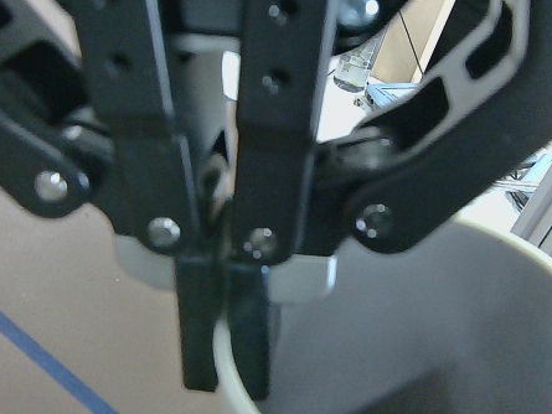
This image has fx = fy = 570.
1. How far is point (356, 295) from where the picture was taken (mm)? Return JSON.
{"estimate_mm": 174}
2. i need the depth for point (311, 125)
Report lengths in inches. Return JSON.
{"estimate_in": 3}
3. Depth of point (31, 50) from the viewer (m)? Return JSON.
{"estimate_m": 0.10}
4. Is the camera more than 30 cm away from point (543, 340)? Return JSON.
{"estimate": false}
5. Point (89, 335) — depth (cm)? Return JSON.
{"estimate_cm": 39}
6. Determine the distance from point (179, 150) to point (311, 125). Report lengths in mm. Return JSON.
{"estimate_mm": 21}
